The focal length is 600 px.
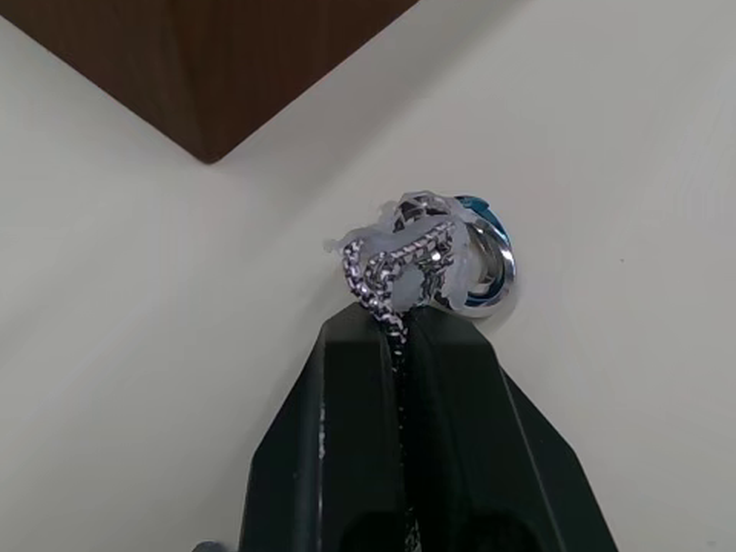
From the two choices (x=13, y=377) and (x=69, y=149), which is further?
(x=69, y=149)

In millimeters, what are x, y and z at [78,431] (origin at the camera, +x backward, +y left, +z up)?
(-91, 45, -24)

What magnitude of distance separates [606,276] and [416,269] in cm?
3.6

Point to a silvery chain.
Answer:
(381,278)

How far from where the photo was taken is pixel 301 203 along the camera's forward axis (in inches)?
4.52

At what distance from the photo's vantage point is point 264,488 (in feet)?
0.216

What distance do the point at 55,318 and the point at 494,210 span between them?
81 mm

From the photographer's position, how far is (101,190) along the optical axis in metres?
0.114

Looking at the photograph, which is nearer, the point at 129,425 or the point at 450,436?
the point at 450,436

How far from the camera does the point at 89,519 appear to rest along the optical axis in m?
0.085

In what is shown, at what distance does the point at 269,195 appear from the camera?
0.116 meters

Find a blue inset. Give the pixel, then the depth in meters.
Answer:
(491, 218), 0.109 meters

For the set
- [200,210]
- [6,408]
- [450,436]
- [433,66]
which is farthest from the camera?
[433,66]

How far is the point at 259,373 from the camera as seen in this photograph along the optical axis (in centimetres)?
9.7

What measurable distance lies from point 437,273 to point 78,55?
0.291 ft

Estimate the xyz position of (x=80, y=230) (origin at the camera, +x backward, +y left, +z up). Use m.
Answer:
(-0.109, 0.054, 0.008)

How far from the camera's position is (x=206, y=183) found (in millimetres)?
117

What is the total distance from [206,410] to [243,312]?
0.018 metres

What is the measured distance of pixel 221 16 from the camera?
3.82 inches
